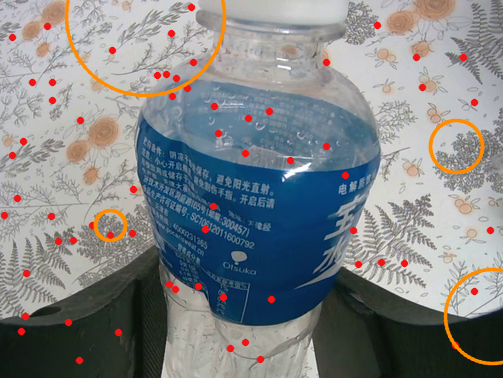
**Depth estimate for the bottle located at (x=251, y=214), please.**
about 2.9 in

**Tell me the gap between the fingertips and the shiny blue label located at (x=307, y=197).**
about 3.2 in

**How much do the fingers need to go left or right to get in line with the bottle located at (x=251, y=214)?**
0.1 in right

